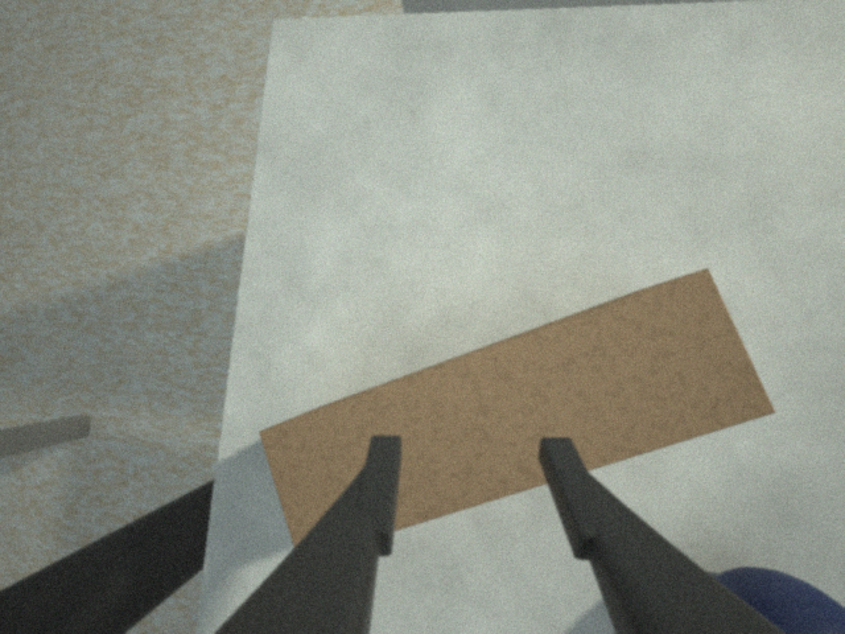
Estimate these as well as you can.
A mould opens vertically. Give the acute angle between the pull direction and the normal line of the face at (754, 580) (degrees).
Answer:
Approx. 88°
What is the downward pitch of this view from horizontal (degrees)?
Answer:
Approx. 81°
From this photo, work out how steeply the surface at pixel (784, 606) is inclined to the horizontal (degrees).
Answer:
Approx. 65°
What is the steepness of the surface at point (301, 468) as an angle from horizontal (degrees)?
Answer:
Approx. 0°
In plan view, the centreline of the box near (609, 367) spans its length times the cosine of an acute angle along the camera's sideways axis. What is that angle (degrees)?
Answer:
Approx. 20°
